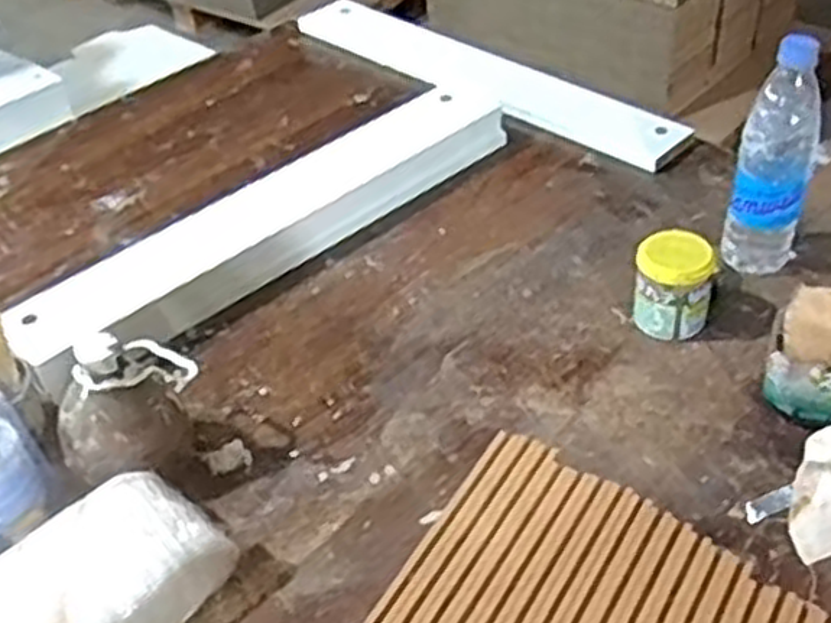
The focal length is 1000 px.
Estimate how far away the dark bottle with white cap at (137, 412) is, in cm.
74.9
